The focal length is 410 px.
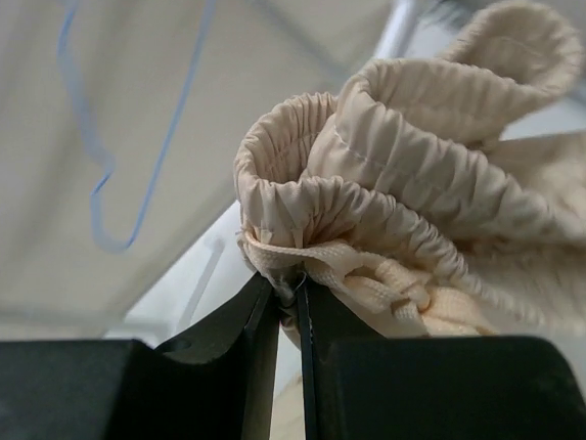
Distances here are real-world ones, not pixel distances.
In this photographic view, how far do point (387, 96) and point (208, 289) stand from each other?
638 millimetres

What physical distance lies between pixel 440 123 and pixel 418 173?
24 mm

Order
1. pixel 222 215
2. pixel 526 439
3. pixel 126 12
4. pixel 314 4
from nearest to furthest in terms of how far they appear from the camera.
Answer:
pixel 526 439, pixel 126 12, pixel 314 4, pixel 222 215

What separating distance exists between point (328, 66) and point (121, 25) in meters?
0.303

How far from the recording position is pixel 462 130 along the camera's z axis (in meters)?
0.140

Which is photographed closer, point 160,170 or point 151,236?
point 160,170

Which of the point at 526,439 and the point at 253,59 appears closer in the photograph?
the point at 526,439

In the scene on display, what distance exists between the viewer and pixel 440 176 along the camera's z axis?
5.01 inches

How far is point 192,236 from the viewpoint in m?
0.805

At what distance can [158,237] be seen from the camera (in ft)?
2.652

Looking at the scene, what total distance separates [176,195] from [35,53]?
31.3cm

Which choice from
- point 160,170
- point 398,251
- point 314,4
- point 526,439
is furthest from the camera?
point 160,170

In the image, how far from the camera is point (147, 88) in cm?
57.1

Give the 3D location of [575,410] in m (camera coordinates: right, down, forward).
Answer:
(0.022, 0.015, 0.030)

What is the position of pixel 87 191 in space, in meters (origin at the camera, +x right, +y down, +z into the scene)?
(-0.338, -0.046, 0.670)

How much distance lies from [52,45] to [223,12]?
212mm

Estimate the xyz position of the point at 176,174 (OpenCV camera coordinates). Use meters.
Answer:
(-0.202, -0.079, 0.704)

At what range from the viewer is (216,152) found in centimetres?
69.7

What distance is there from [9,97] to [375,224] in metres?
0.573

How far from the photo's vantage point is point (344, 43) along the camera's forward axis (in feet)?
2.019

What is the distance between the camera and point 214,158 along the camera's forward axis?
703 mm

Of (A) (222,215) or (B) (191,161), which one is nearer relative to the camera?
(B) (191,161)

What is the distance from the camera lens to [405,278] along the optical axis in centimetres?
13.9
